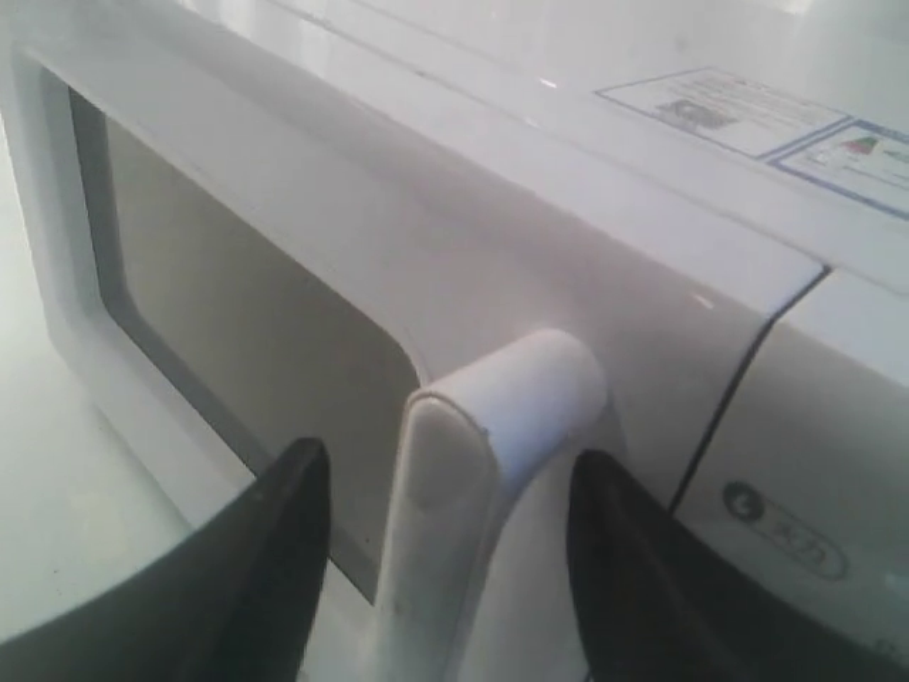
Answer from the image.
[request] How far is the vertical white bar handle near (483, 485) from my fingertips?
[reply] The vertical white bar handle near (483, 485) is 2.3 centimetres away.
